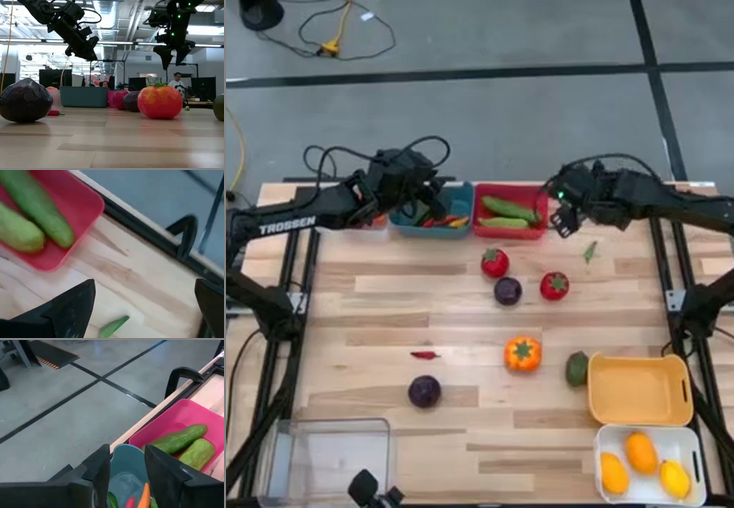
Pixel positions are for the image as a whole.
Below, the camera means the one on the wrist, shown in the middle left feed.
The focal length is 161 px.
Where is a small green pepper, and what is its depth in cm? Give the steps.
Position in the image: (111, 327)
Opposite edges: (98, 337), (128, 315)
Size in the image = sqrt((128 - 98)^2 + (337 - 315)^2) = 37 px
Physical size ≈ 5.7 cm
Distance = focal length * physical size / size in the image = 161 * 5.7 / 37 = 24.8 cm
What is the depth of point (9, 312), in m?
0.216
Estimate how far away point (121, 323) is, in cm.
25.3
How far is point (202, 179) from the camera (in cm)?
156.8
